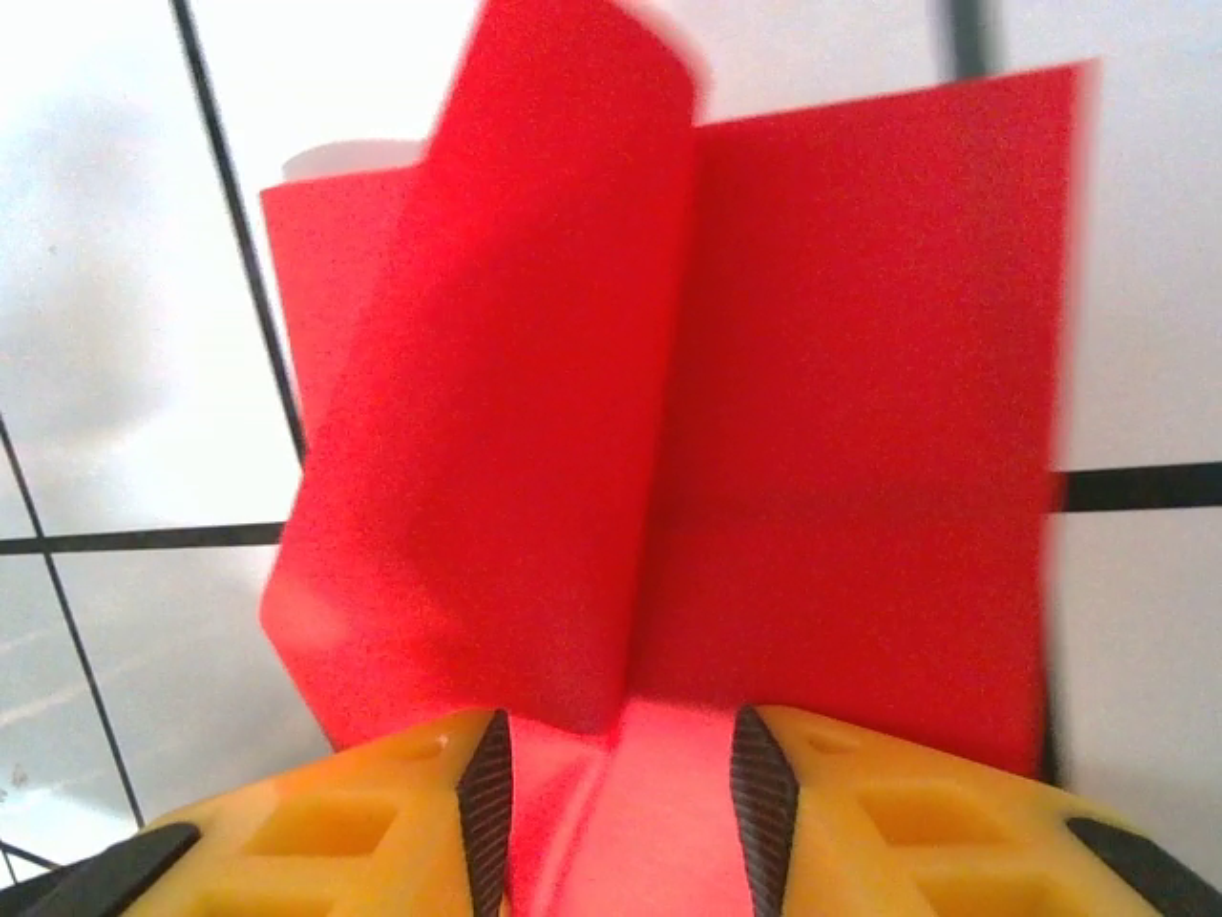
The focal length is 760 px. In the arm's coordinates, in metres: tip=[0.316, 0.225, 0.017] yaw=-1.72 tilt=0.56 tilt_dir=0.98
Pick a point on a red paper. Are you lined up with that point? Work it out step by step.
Red paper: pixel (676, 405)
Where the gripper would land: (648, 722)
Gap right in the picture ≈ 0.005 m
Gap up in the picture ≈ 0.042 m
Picture right, in the arm's axes = (cos(yaw), sin(yaw)) = (cos(-1.72), sin(-1.72)) = (-0.149, -0.989)
Picture up, in the arm's axes = (-sin(yaw), cos(yaw)) = (0.989, -0.149)
Move = gap right × picture right + gap up × picture up = 0.005 × (-0.149, -0.989) + 0.042 × (0.989, -0.149) = (0.041, -0.011) m
New position = tip + move = (0.316, 0.225) + (0.041, -0.011) = (0.357, 0.214) m
Length of the move = √(0.041² + (-0.011)²) = 0.042 m
Lined up (within 0.02 m)? 0.042 ≥ 0.02, so no
